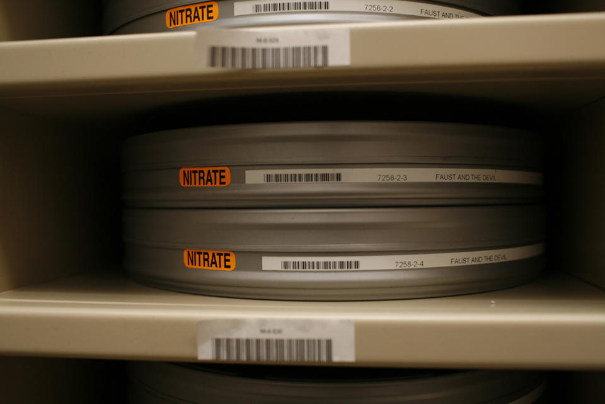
What is the distance between the camera and the stacked film canister at 334,209?
(A) 43 inches
(B) 24 inches
(C) 14 inches
=> C
What is the distance between the camera and the gray film can at 338,252?
(A) 14 inches
(B) 22 inches
(C) 5 inches
(D) 9 inches
=> A
The stacked film canister at 334,209 length?
(A) 7 inches
(B) 10 inches
=> B
